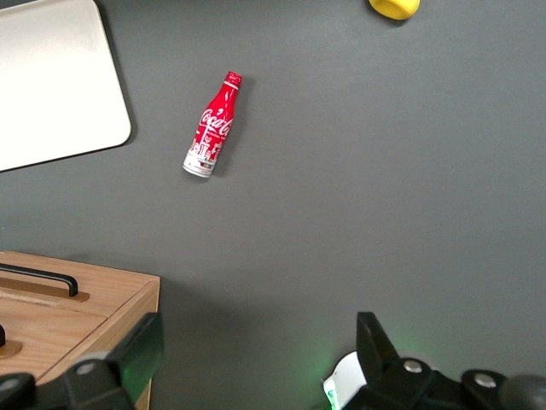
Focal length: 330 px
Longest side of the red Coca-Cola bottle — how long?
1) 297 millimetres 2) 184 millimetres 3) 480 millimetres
2
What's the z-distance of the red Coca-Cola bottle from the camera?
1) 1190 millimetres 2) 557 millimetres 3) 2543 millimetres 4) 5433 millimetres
2
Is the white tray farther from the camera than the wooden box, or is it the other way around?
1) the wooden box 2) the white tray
2
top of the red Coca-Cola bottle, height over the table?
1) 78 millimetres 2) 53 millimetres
2
